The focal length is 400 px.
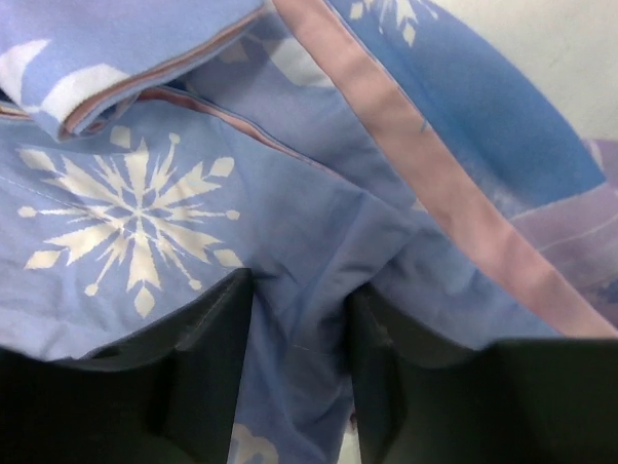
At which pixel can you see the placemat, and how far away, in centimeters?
(143,206), 14.1 centimeters

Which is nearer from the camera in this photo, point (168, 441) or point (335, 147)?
point (168, 441)

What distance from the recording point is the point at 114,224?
0.142 metres

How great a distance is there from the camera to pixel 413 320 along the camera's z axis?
0.315 ft

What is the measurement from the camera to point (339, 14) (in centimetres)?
13.5

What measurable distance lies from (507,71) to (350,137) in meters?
0.061

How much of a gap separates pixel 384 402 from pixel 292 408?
0.239ft

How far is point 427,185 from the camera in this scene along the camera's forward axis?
0.134m

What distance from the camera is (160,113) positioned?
0.445 feet

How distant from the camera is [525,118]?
135 millimetres

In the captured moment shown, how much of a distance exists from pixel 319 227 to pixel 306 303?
25 millimetres

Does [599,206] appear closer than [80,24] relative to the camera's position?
No

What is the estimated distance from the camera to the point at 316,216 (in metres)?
0.129

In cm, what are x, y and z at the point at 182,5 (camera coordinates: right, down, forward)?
(-3.7, -6.5, 11.6)

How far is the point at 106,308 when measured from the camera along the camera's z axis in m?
0.142

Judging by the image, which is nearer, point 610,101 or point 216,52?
point 216,52

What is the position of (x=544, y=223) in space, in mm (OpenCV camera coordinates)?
(82, -3, 138)

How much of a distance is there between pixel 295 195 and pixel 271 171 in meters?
0.011
